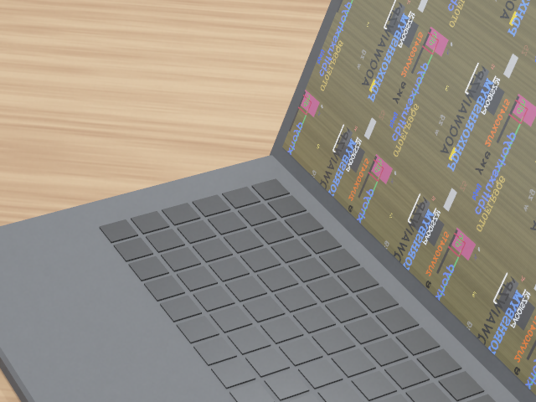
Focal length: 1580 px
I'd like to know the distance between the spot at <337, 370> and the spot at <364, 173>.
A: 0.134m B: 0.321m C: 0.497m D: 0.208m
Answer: A
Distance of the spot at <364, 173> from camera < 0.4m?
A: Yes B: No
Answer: B
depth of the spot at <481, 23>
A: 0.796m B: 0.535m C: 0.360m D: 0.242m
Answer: A
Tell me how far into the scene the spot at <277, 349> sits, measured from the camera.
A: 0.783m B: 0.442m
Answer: A
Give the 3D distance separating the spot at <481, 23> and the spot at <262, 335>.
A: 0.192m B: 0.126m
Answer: A
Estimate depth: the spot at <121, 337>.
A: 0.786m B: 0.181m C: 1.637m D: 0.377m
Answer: A
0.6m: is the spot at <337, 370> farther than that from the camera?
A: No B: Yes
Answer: B
